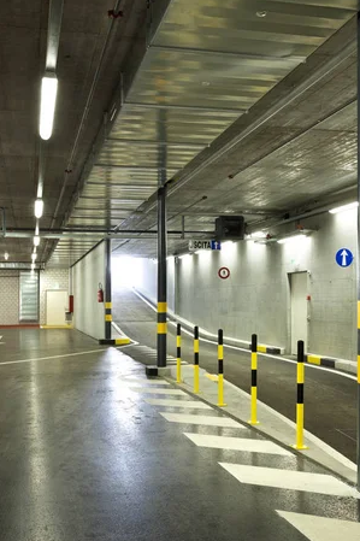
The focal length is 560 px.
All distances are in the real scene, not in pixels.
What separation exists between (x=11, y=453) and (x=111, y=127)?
4316 mm

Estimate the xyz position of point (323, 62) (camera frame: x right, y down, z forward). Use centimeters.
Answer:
(173, -252, 688)

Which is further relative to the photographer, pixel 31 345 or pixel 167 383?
pixel 31 345

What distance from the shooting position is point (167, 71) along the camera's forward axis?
580 centimetres

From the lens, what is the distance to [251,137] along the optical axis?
9.59 metres

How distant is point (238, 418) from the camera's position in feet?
24.4

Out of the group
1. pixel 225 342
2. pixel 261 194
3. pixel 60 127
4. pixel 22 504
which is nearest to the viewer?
pixel 22 504

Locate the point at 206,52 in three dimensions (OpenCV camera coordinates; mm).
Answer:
(249, -2038, 5356)

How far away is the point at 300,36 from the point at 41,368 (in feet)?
34.9

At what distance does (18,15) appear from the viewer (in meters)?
5.77

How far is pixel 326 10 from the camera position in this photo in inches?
182

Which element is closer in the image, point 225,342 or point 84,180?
point 84,180

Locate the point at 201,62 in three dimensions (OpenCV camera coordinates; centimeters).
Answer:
(21, -204, 560)

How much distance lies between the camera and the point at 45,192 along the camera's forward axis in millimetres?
14191

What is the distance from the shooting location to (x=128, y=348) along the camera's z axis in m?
18.8

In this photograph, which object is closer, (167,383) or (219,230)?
(167,383)

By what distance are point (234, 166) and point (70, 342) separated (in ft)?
41.4

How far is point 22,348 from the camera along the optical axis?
19.3 meters

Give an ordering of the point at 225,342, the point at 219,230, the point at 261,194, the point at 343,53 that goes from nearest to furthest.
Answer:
1. the point at 343,53
2. the point at 261,194
3. the point at 219,230
4. the point at 225,342

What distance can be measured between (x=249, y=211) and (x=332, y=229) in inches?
146

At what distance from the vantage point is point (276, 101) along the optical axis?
25.3ft

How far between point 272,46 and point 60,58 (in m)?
2.76

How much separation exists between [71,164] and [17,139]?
1.80 m
